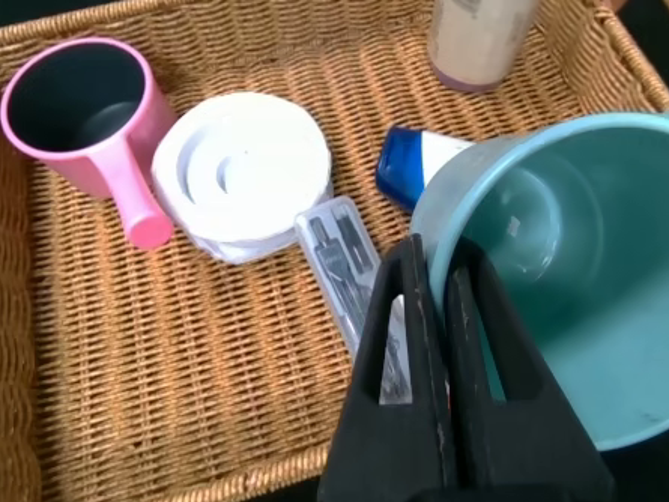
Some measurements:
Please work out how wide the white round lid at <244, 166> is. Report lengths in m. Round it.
0.10 meters

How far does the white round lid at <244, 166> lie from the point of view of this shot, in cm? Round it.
30 centimeters

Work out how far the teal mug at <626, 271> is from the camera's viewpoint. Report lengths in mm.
161 millimeters

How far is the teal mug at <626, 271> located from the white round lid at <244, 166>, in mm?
225 millimeters

